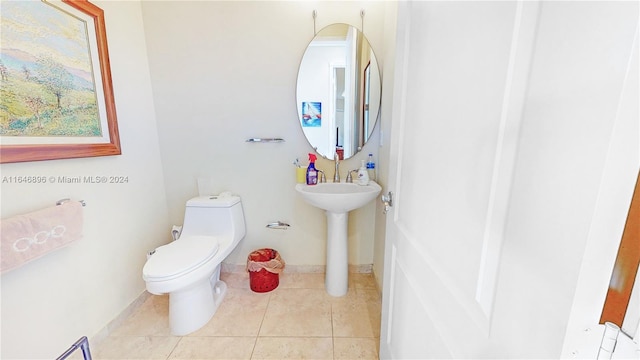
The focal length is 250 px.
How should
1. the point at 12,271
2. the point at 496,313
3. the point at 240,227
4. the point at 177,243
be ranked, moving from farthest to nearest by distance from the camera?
the point at 240,227 → the point at 177,243 → the point at 12,271 → the point at 496,313

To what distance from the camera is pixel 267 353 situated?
132cm

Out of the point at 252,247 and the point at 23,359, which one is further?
the point at 252,247

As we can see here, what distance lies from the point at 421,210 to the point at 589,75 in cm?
52

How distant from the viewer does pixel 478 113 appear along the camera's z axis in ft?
1.65

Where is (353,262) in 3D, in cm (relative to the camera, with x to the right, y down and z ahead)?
(27, 66, 202)

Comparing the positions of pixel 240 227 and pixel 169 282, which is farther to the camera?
pixel 240 227

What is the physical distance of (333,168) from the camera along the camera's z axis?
185 centimetres

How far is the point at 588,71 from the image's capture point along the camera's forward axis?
30 cm

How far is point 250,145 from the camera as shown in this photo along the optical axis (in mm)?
1814

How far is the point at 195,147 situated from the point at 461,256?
1806 mm

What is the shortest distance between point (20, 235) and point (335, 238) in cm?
147

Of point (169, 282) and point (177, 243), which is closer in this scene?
point (169, 282)

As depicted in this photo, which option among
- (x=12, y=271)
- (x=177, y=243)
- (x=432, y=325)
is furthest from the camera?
(x=177, y=243)

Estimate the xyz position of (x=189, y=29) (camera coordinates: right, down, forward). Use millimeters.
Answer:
(-876, -1011, 1683)

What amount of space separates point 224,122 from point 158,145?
1.69ft

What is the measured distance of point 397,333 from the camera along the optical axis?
986mm

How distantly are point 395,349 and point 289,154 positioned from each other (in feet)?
4.28

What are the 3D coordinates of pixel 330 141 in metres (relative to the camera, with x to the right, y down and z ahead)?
(0.08, -0.28, 1.80)

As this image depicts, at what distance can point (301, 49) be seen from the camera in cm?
171

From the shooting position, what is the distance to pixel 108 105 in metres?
1.41

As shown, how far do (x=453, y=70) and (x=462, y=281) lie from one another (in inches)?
19.2

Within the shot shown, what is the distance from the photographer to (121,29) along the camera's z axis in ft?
4.96
